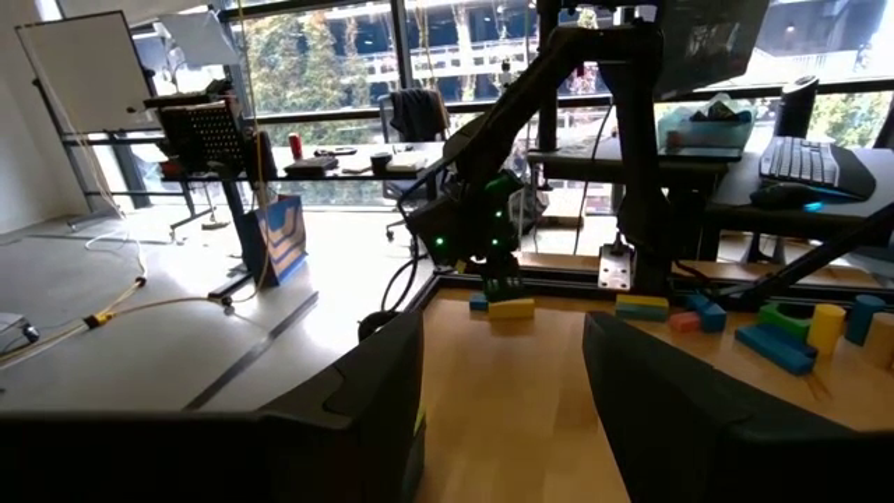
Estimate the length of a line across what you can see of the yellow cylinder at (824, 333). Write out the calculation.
Actual span ≈ 6.5 cm
Edges: (819, 353), (832, 305)
Span in pixels = √((832 - 819)² + (353 - 305)²) = 50 px
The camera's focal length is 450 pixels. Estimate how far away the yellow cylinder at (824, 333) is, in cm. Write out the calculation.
Distance = focal length × actual span / span in pixels = 450 × 6.5 / 50 = 58.5 cm
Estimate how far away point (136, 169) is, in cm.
419.6
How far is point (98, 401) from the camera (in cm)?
197.6
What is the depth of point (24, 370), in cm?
223.5
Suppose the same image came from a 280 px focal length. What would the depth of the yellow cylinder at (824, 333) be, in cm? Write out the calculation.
Distance = focal length × actual span / span in pixels = 280 × 6.5 / 50 = 36.4 cm
